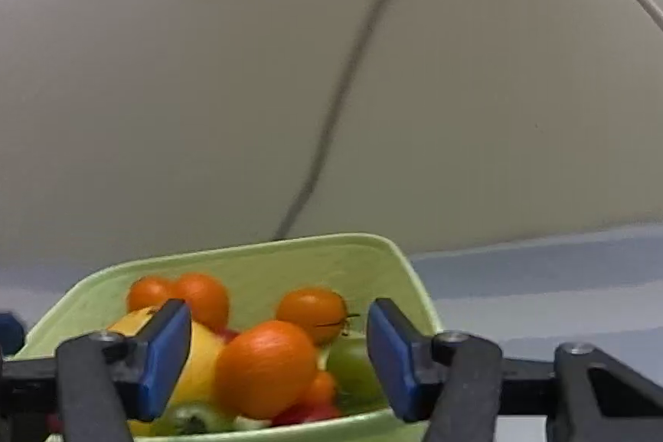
How wide does the large orange at pixel x=266, y=368 measure, in cm? Roughly is fine. Write numbers in words.
=> four centimetres
From where the camera stands, is the light green basket at pixel x=364, y=267 or the large orange at pixel x=266, y=368 closer?
=> the large orange
How far apart are the large orange at pixel x=266, y=368 and the light green basket at pixel x=364, y=267 in real space, point to point, in cm? Roughly is fine. Write numbers in words.
=> thirteen centimetres
